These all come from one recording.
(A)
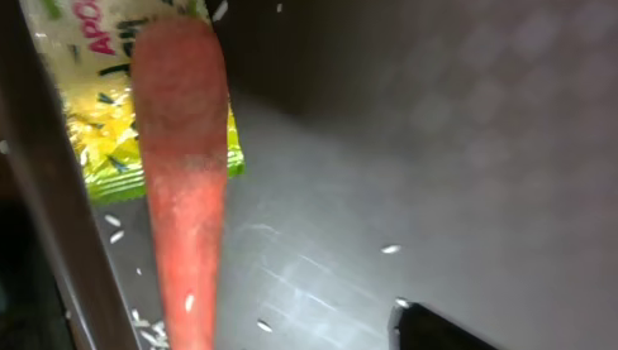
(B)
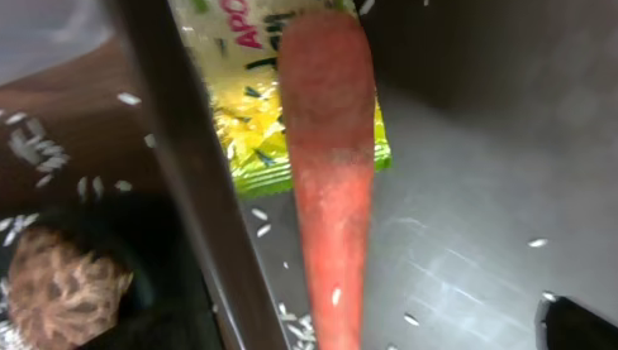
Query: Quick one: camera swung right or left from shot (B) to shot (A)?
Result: Right.
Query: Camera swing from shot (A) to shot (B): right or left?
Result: Left.
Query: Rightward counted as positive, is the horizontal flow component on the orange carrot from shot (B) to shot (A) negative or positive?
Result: Negative.
